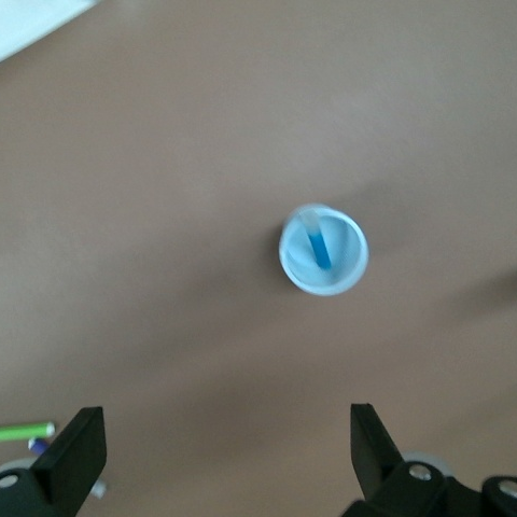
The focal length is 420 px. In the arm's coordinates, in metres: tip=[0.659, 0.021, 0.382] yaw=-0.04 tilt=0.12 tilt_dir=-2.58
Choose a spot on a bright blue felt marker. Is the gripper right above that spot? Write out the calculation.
Bright blue felt marker: at (309, 215)
Where the gripper would land: (273, 251)
Error right in the picture ~ 0.045 m
Error up in the picture ~ 0.051 m
Picture right, in the arm's axes = (cos(yaw), sin(yaw)) = (cos(-0.04), sin(-0.04)) = (0.999, -0.040)
Picture up, in the arm's axes = (-sin(yaw), cos(yaw)) = (0.040, 0.999)
Move = error right * picture right + error up * picture up = 0.045 * (0.999, -0.040) + 0.051 * (0.040, 0.999) = (0.047, 0.049) m
New position = tip + move = (0.659, 0.021) + (0.047, 0.049) = (0.706, 0.070) m
Length of the move = sqrt(0.047**2 + 0.049**2) = 0.068 m
Lined up (within 0.02 m)? 0.068 >= 0.02, so no
